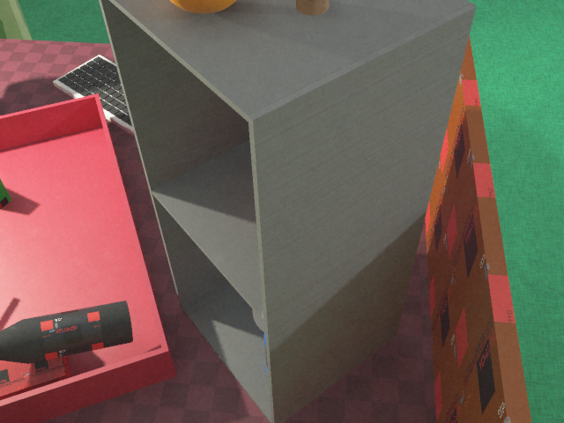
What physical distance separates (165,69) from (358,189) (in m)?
0.25

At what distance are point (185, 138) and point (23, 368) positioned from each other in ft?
1.32

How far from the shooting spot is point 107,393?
2.776 feet

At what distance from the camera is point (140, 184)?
3.726 feet

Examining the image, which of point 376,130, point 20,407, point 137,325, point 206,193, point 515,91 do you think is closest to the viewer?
point 376,130

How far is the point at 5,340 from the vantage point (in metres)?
0.80

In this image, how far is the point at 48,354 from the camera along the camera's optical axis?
0.81 metres

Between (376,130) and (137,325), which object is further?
(137,325)

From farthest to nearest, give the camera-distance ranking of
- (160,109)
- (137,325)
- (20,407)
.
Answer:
(137,325) > (20,407) > (160,109)

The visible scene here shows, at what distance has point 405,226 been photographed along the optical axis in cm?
69.2

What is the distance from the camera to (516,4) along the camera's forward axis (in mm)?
3039

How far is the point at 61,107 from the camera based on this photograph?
1182mm

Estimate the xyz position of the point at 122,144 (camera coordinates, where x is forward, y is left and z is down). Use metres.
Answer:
(1.209, 0.317, -0.132)

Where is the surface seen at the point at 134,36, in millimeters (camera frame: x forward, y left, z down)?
(601, 146, -172)

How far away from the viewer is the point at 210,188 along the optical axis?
748 millimetres

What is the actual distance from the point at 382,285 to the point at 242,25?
388 millimetres

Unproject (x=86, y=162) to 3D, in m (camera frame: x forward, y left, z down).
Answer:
(1.173, 0.376, -0.094)

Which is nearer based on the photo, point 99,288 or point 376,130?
point 376,130

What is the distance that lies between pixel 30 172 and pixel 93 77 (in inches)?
11.41

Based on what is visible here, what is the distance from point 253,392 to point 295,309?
267 millimetres

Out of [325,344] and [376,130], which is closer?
[376,130]

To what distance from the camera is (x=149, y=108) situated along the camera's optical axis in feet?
2.19

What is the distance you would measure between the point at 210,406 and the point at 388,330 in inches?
10.76
